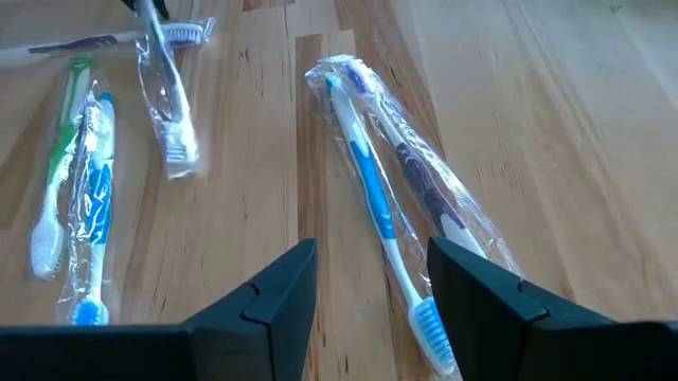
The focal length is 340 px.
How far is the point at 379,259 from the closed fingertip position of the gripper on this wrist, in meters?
0.072

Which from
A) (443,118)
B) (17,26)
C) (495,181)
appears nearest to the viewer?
(495,181)

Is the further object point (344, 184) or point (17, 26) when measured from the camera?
point (17, 26)

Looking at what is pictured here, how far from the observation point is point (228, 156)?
21.8 centimetres

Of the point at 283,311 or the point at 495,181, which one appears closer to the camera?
the point at 283,311

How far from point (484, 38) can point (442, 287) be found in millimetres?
207

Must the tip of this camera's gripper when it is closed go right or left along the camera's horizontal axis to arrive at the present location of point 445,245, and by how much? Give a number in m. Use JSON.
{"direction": "right", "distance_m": 0.017}

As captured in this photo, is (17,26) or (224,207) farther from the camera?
(17,26)

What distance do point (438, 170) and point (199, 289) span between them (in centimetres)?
14.2

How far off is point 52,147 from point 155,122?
70 millimetres

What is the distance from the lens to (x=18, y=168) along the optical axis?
0.761 ft

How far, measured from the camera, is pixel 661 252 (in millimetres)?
165

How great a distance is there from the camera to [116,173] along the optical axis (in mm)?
222

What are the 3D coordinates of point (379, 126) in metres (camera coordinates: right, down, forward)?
(0.020, -0.039, 0.209)

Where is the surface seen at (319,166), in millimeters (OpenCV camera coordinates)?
(-16, -14, 207)

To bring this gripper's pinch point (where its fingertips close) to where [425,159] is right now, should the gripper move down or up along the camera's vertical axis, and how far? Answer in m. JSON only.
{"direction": "up", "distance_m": 0.036}

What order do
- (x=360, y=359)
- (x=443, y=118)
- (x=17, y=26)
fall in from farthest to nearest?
(x=17, y=26)
(x=443, y=118)
(x=360, y=359)

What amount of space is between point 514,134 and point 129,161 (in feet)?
0.796

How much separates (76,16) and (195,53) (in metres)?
0.136

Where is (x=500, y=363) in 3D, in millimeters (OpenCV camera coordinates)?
(30, 34, 67)

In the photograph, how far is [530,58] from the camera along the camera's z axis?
22.5 centimetres

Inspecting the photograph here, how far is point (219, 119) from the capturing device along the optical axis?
9.11 inches

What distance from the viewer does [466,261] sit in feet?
0.277

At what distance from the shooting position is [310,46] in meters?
0.252

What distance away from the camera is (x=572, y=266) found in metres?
0.166

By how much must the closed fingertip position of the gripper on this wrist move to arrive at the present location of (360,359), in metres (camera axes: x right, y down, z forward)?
(-0.004, 0.060, 0.050)

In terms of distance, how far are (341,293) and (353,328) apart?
0.017 metres
